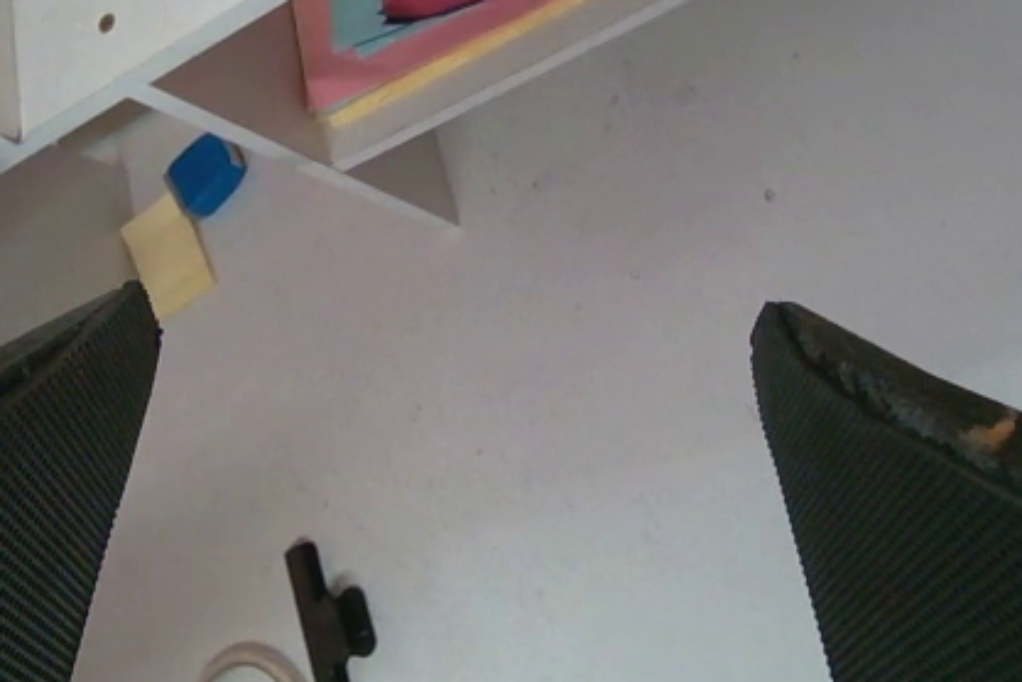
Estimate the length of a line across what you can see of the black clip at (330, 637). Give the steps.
Physical size ≈ 3.7 cm
Opposite edges: (308, 643), (372, 627)
Size in pixels = √((372 − 308)² + (643 − 627)²) = 66 px
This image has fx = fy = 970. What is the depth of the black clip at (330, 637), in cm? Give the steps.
Distance = focal length × physical size ÷ size in pixels = 970 × 3.7 ÷ 66 = 54.4 cm
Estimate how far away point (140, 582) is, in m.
0.607
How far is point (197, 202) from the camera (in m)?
0.636
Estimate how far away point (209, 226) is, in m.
0.649
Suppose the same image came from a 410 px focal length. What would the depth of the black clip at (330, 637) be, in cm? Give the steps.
Distance = focal length × physical size ÷ size in pixels = 410 × 3.7 ÷ 66 = 23.0 cm
